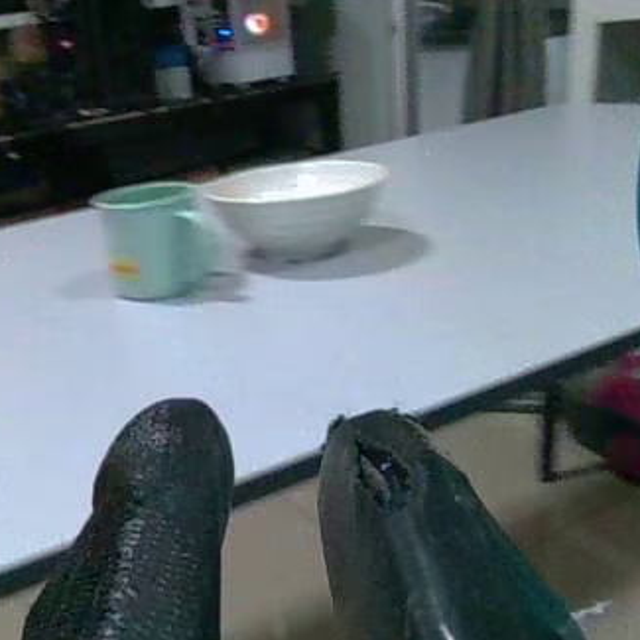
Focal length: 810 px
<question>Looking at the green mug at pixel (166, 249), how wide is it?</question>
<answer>Approximately 8.1 centimeters.</answer>
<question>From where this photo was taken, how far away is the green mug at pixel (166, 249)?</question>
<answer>Approximately 60.3 centimeters.</answer>
